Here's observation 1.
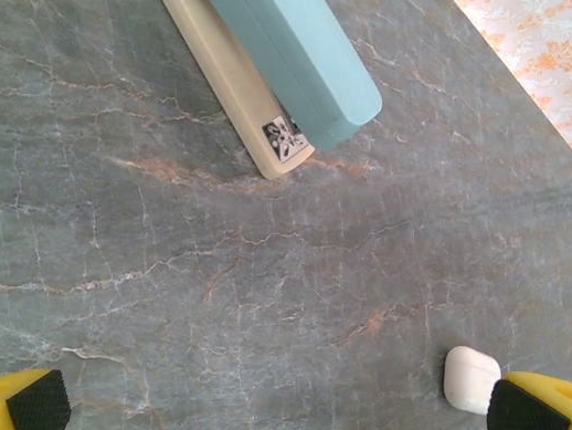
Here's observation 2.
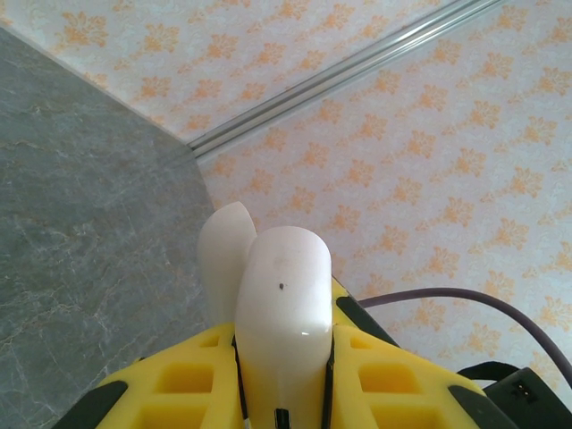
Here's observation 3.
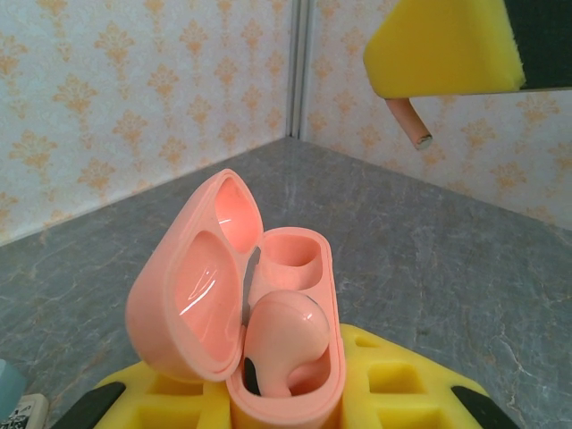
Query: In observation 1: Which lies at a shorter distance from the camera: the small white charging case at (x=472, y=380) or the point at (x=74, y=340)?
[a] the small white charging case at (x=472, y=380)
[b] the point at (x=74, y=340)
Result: b
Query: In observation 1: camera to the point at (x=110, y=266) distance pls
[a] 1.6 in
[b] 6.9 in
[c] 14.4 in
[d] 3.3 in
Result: b
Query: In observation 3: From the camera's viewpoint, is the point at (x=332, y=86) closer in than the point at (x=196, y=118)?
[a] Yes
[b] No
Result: b
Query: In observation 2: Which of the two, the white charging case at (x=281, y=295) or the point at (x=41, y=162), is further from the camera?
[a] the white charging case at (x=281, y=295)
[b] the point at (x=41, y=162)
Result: b
